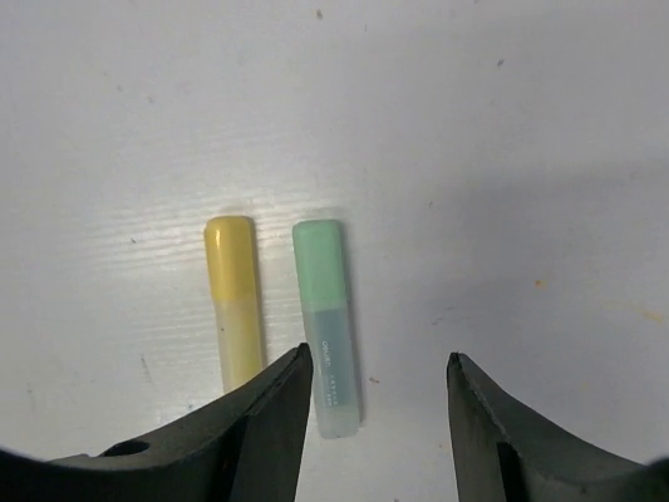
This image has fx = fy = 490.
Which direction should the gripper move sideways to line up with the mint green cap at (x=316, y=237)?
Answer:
left
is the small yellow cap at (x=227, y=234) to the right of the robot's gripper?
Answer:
no
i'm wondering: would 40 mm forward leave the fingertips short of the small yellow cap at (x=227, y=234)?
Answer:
yes
